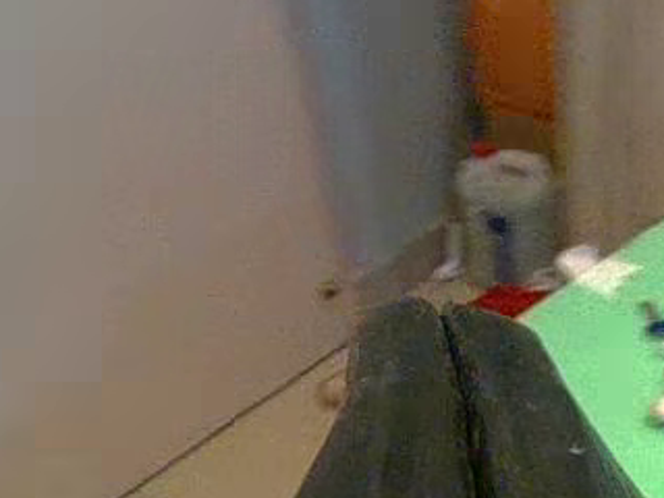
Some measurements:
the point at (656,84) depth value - 41.7 inches.
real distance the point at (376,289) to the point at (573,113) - 17.7 inches.
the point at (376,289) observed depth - 56.2 inches.
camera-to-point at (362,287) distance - 55.3 inches.
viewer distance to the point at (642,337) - 22.1 inches.
